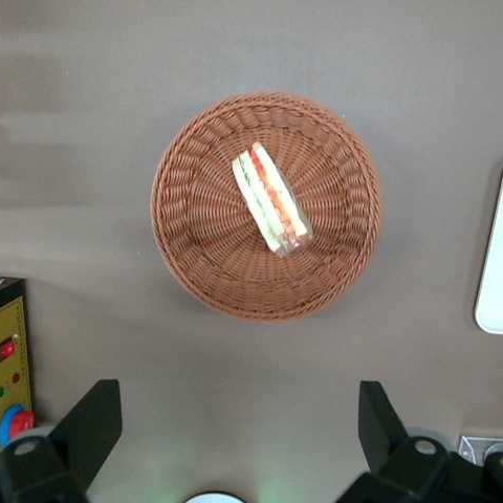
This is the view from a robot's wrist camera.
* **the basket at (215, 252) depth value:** 57.3 cm.
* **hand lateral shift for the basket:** Left 6.7 cm.
